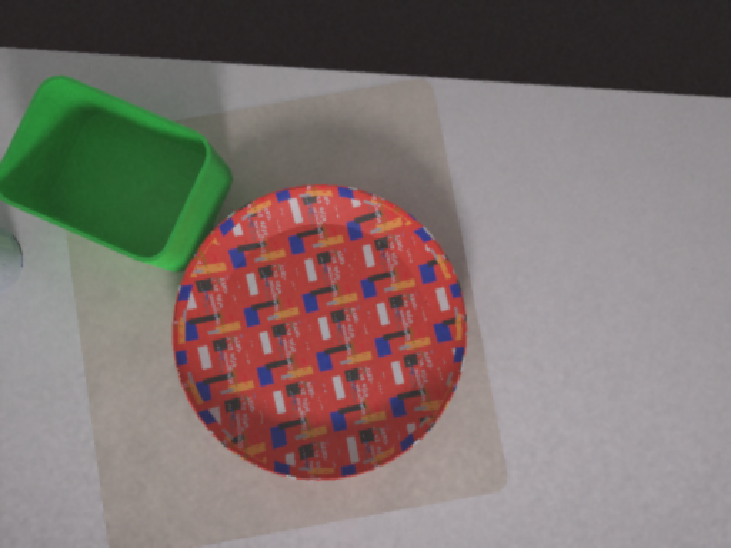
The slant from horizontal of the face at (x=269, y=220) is 36°.
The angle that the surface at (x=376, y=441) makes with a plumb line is 54°.
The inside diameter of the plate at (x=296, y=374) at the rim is 25.9 centimetres.
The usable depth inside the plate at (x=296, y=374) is 3.0 centimetres.
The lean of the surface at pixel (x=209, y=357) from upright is 58°.
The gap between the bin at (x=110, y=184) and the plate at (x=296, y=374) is 0.5 centimetres.
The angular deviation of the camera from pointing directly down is 5°.
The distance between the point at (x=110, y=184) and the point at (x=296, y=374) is 25.3 centimetres.
